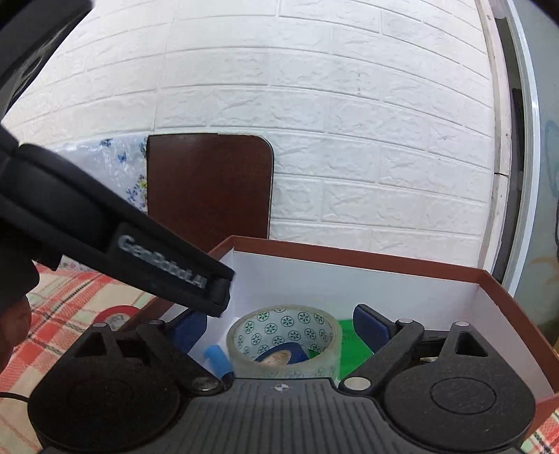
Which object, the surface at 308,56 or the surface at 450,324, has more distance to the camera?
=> The surface at 308,56
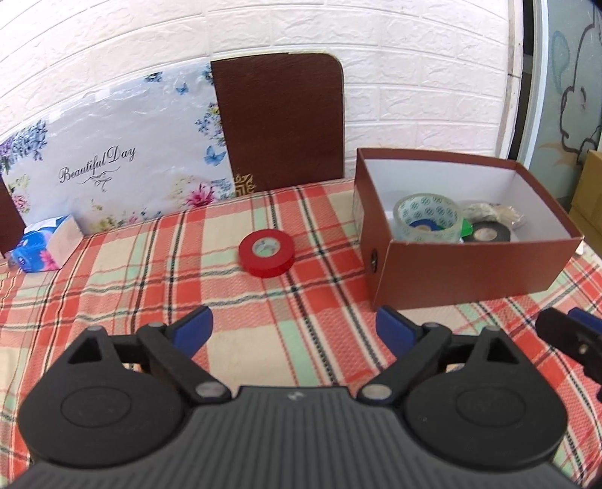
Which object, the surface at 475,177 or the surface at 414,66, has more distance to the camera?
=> The surface at 414,66
